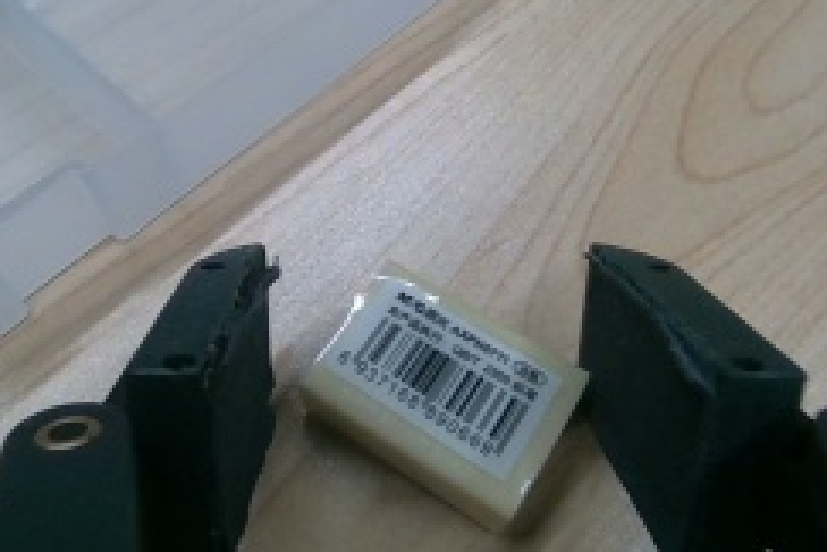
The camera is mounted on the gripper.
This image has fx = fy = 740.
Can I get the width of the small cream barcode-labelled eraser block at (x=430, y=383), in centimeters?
3.1 centimeters
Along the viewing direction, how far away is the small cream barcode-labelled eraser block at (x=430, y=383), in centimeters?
10.2 centimeters
